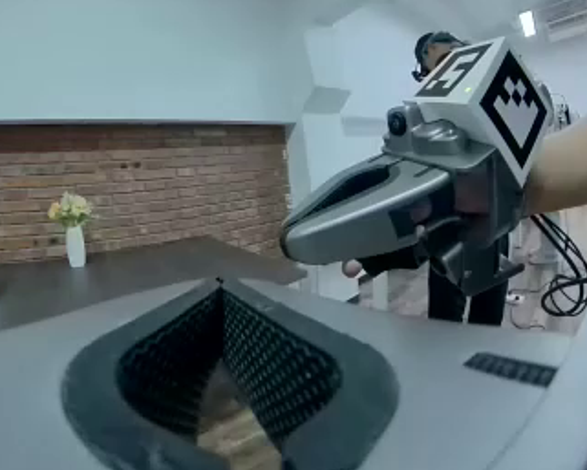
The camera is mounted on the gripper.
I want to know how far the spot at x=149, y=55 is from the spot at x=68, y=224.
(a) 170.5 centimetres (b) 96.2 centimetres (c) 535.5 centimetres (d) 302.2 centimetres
b

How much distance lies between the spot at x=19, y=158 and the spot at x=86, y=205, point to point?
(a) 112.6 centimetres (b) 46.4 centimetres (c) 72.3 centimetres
b

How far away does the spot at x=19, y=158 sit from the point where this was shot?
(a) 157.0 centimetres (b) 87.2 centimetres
b

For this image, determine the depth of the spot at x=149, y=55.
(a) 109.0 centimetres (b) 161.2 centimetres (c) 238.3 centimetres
a

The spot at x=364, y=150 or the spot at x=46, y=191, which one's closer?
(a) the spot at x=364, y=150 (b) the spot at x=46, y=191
b

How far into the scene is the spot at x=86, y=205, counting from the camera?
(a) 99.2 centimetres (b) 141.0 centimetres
a

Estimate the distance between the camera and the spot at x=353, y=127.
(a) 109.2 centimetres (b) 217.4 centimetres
b

